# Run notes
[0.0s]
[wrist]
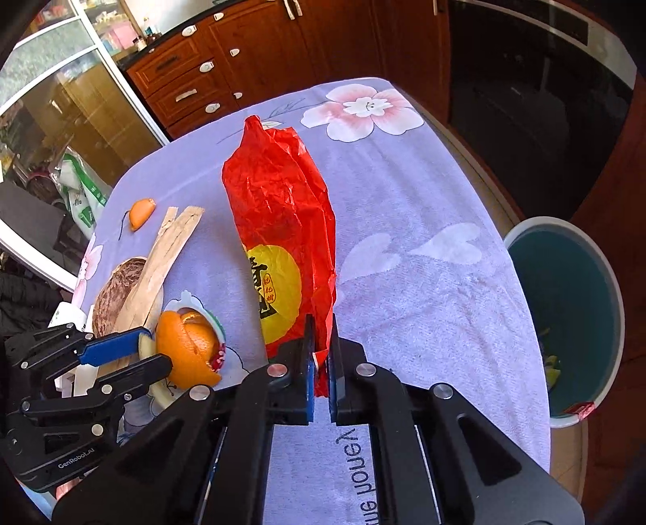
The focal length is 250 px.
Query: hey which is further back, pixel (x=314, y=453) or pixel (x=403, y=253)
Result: Pixel (x=403, y=253)
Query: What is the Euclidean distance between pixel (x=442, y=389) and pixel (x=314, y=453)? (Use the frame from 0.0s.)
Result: 10.6 cm
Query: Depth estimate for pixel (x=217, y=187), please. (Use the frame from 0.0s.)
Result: 26.4 cm
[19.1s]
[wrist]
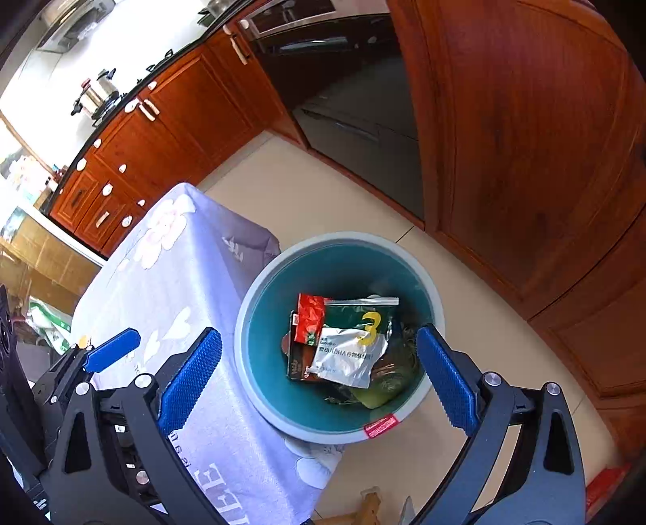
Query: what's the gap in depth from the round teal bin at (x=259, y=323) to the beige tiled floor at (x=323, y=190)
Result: 64.5 cm
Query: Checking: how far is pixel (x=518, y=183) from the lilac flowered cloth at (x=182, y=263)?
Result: 48.5 cm
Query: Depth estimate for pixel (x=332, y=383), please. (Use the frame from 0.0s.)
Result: 7.7 cm
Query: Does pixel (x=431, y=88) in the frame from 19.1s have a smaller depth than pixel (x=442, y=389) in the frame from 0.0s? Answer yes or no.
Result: No
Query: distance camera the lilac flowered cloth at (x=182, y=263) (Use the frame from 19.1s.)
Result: 30.5 cm
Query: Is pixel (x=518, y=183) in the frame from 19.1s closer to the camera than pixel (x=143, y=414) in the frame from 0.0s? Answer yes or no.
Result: No
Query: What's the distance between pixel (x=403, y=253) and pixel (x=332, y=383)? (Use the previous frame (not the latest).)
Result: 12.0 cm
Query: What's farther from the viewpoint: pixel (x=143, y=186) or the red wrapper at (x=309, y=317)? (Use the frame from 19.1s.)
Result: Pixel (x=143, y=186)
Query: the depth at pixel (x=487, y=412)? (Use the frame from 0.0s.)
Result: 10.6 cm
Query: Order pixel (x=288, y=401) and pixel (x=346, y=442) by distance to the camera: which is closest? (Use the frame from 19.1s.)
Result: Pixel (x=346, y=442)
